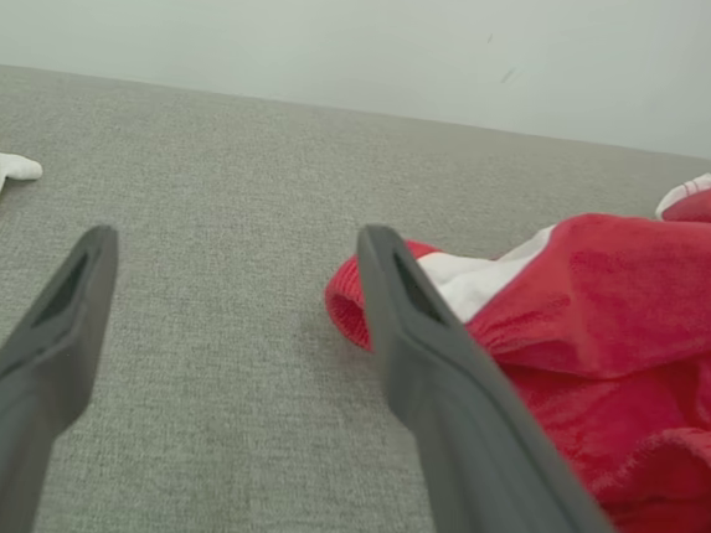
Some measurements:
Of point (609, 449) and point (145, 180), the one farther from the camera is point (145, 180).
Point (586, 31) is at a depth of sixty-two centimetres.
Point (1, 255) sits twenty-one centimetres from the camera.
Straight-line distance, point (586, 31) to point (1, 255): fifty-nine centimetres.
